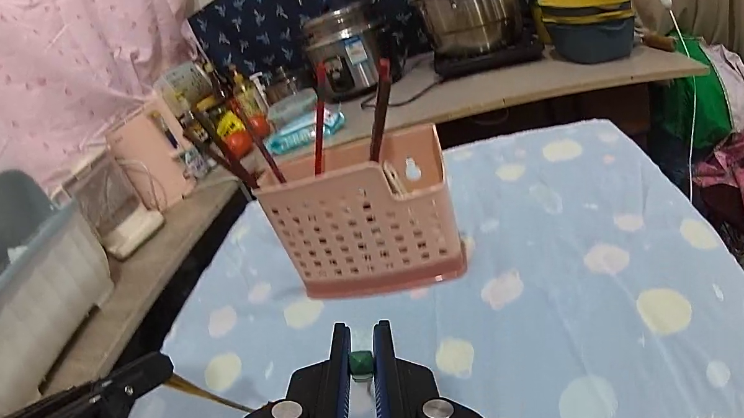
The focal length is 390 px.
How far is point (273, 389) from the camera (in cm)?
35.5
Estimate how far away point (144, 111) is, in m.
0.746
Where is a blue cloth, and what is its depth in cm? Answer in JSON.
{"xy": [252, 26], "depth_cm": 120.2}
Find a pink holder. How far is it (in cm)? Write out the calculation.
Location: (352, 236)
Edge pixels: (342, 145), (378, 293)
Apparent size = sqrt((378 - 342)^2 + (293 - 145)^2) = 152 px
Physical size ≈ 16.0 cm
Distance from the camera = focal length * physical size / apparent size = 390 * 16.0 / 152 = 41.1 cm
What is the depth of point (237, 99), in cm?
117.5
